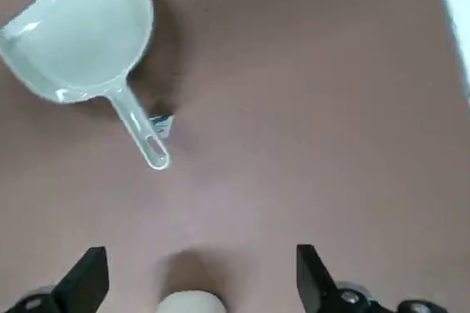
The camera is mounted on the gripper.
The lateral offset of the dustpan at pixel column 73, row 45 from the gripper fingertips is 21cm left.
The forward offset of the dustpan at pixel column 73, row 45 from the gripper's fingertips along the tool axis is 33cm.
